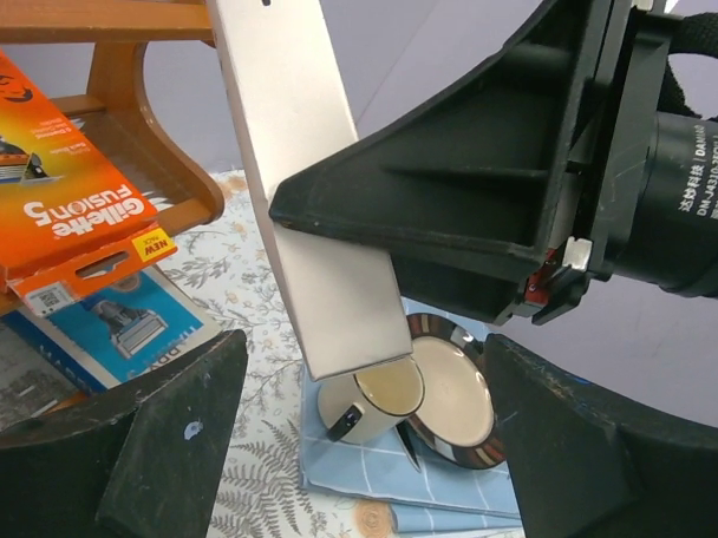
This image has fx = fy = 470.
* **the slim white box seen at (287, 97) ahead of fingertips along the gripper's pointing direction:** 2.3in
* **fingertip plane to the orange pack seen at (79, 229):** 4.6in
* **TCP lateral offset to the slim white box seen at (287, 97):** left: 1.0in
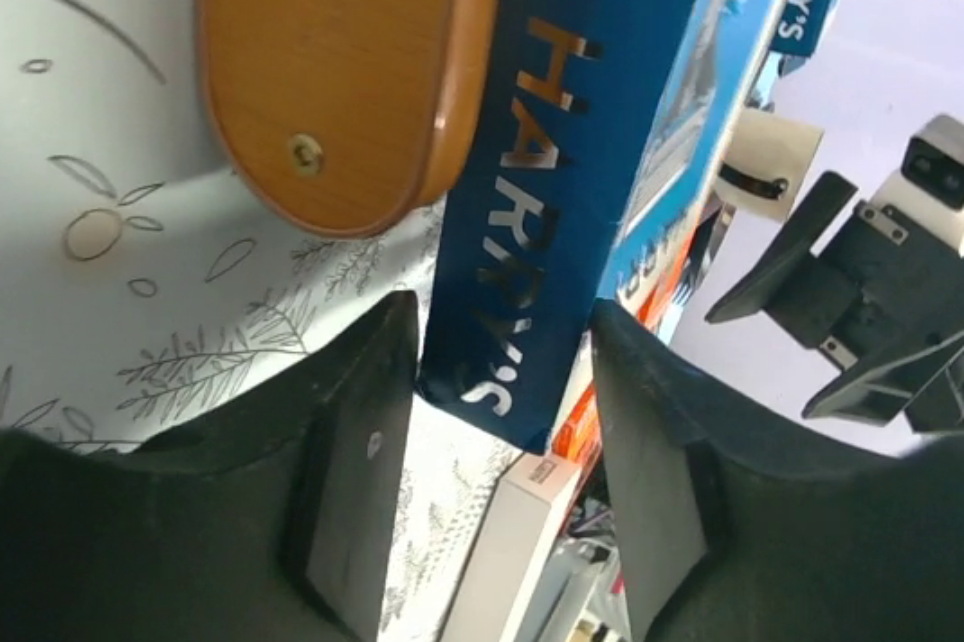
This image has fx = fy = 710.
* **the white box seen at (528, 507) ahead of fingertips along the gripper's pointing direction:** 1.8in
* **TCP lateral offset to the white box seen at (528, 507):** right: 0.5in
